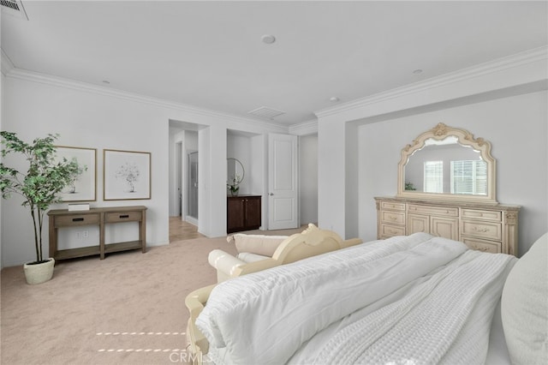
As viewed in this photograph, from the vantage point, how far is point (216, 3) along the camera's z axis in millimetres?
1985

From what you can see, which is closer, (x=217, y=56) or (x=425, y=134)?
(x=217, y=56)

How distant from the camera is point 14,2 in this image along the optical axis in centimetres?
201

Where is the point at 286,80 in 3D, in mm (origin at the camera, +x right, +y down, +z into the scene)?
(178, -1469, 3449)

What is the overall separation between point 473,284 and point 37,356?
274 cm

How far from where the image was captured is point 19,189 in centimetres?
315

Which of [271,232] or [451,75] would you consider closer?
[451,75]

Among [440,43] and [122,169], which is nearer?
[440,43]

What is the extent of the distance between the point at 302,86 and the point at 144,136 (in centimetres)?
282

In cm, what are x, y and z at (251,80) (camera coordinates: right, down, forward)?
(-33, -147, 346)

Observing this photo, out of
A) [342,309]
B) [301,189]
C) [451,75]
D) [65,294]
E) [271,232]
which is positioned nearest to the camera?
[342,309]

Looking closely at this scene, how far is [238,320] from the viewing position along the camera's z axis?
0.78m

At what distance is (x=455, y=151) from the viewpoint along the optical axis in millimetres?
3656

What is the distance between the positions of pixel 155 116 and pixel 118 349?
362 cm

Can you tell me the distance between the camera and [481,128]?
11.3 ft

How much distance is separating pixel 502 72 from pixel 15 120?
6251mm

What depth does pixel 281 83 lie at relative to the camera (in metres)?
3.57

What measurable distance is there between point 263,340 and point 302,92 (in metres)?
3.74

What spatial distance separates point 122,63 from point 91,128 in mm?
1356

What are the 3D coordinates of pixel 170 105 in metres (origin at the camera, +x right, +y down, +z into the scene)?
(-1.90, -1.41, 4.42)

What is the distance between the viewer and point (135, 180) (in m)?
4.09

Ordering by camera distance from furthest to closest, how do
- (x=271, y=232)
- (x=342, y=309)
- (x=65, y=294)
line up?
(x=271, y=232) → (x=65, y=294) → (x=342, y=309)

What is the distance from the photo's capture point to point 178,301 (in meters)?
2.39
